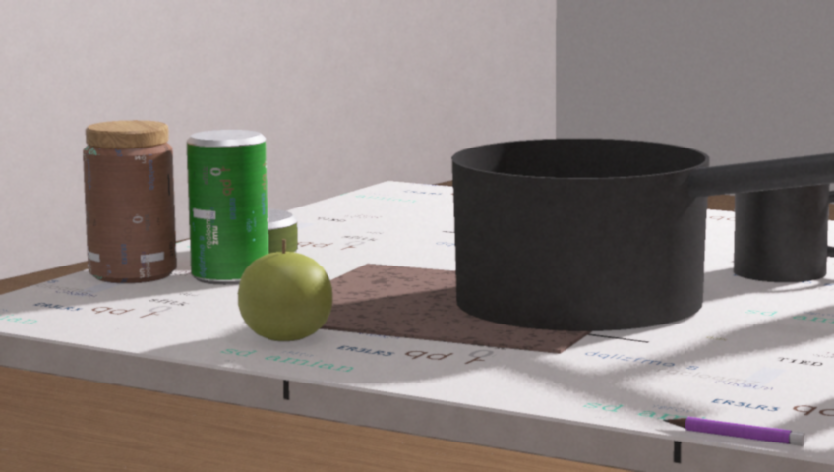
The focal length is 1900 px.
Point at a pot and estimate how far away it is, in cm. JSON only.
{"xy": [594, 228], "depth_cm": 139.1}
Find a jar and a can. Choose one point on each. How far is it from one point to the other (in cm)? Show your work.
Jar: pixel (129, 202), depth ≈ 157.5 cm
Can: pixel (226, 204), depth ≈ 156.8 cm
Gap in the image plane ≈ 8.1 cm
Depth gap = 157.5 - 156.8 = 0.7 cm
Distance = sqrt(gap in the image plane^2 + depth gap^2) = sqrt(8.1^2 + 0.7^2) = 8.1 cm
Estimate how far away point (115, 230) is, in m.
1.580
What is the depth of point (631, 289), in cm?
140.6
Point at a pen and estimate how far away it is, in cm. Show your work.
Position in the image: (741, 431)
Opposite edges: (663, 420), (805, 439)
Span in the image = sqrt((805 - 663)^2 + (439 - 420)^2) = 143 px
Actual span ≈ 9.0 cm
Distance from the camera = focal length * actual span / span in the image = 1900 * 9.0 / 143 = 119.6 cm
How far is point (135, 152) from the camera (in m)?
1.570
